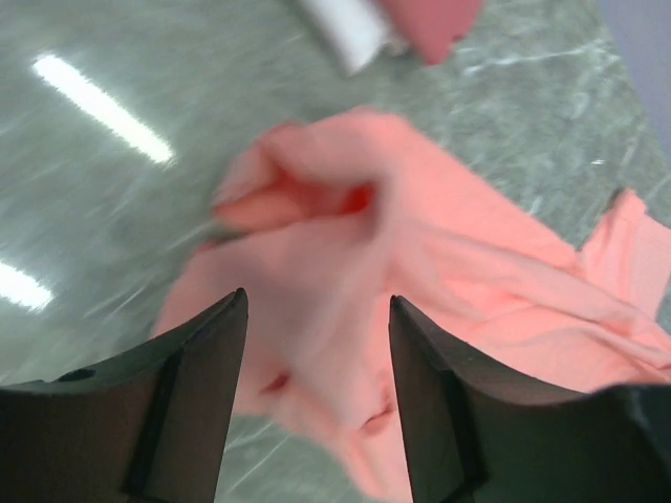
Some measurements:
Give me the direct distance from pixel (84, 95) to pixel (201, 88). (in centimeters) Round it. About 6 cm
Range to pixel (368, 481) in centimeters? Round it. About 30 cm
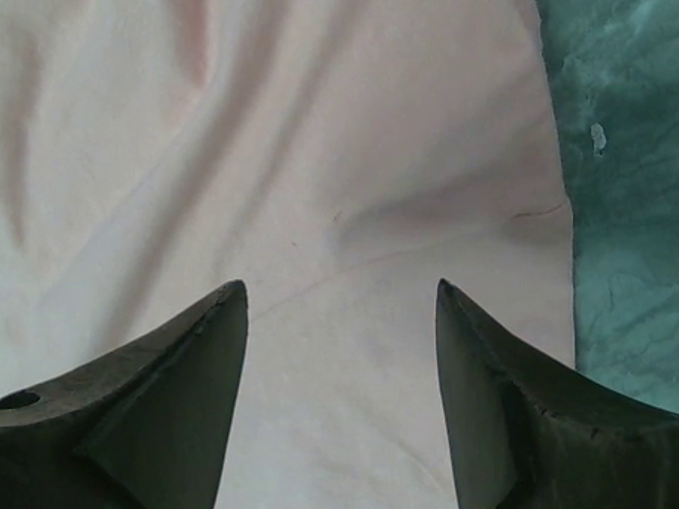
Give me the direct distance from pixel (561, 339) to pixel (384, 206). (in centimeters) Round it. About 7 cm
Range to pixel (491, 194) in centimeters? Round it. About 17 cm
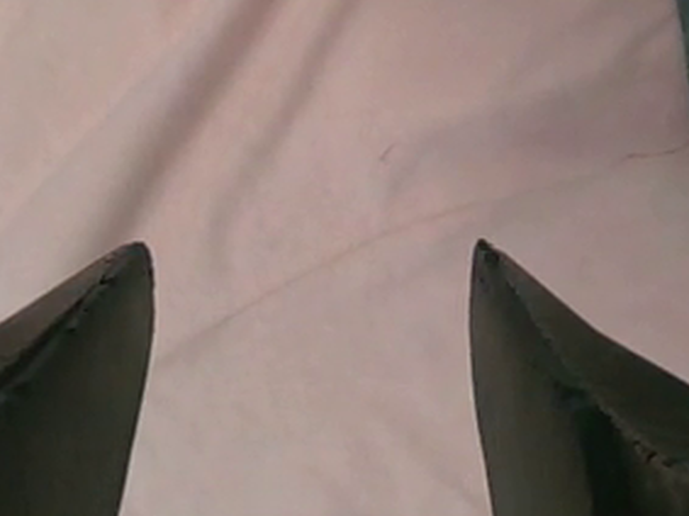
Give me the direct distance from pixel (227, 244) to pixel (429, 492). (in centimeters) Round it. About 8 cm
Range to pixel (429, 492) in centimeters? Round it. About 25 cm
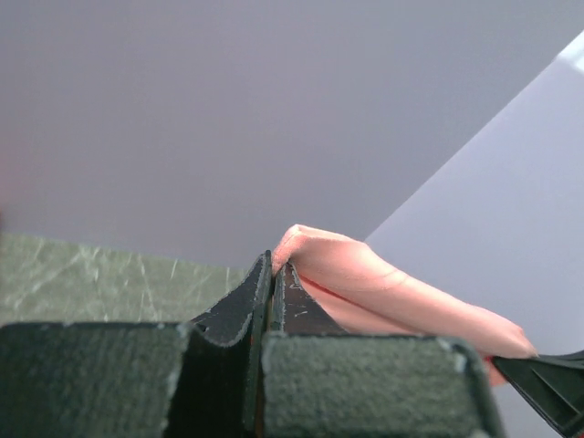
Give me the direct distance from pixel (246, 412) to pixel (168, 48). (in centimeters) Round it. About 58 cm
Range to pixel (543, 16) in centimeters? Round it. About 71 cm
